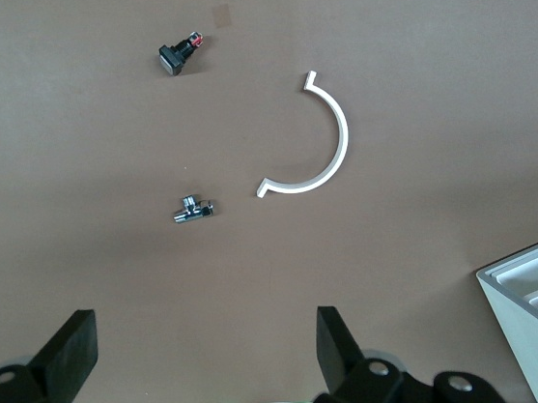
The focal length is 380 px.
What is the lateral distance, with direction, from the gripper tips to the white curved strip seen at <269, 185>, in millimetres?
Right: 64 mm
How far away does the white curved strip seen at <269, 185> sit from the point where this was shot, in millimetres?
About 551 mm
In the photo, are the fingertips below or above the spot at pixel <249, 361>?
Above
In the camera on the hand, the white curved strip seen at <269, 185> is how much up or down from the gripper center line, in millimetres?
Up: 14 mm
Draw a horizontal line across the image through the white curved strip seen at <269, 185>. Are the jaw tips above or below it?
Below
